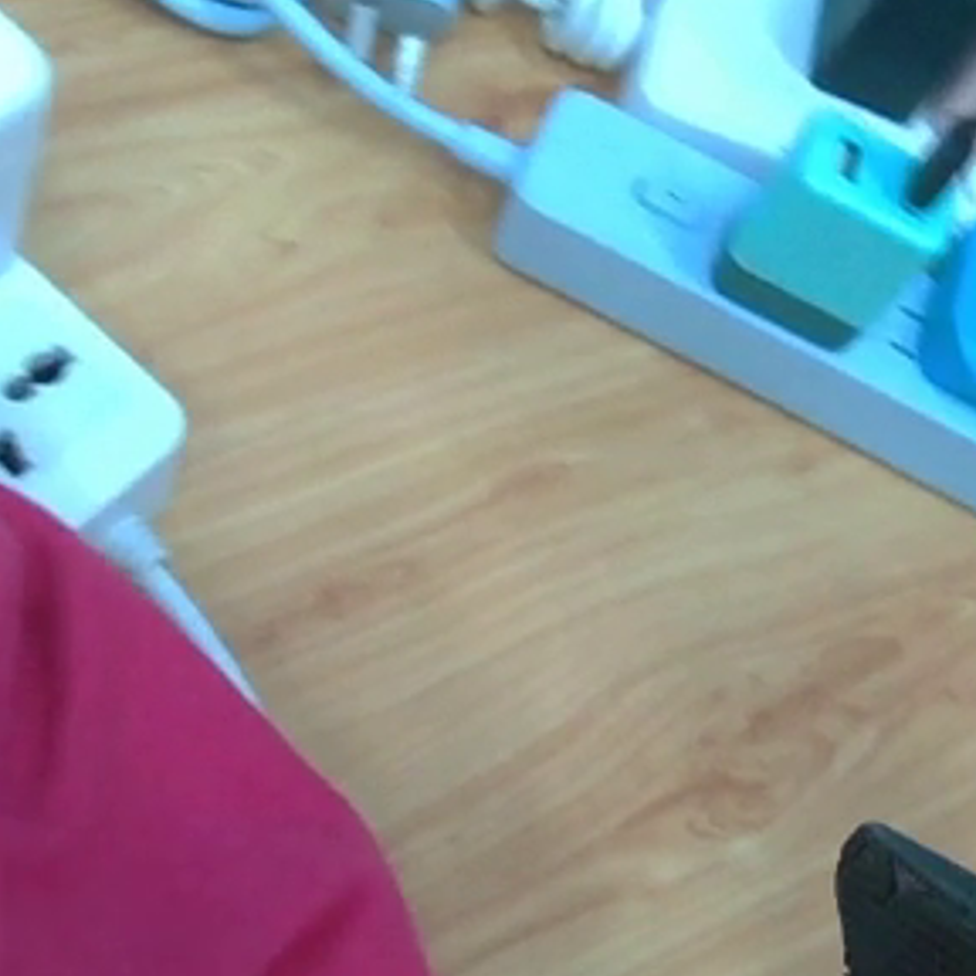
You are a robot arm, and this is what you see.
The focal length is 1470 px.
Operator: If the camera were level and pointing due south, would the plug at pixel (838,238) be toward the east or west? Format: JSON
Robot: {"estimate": "west"}
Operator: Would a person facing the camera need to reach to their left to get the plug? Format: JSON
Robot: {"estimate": "yes"}
